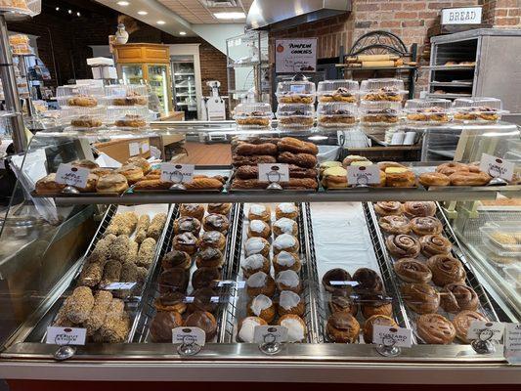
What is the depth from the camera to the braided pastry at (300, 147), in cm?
162.0
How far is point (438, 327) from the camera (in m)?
1.455
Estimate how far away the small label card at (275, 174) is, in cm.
150.6
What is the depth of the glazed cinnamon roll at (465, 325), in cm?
148.7
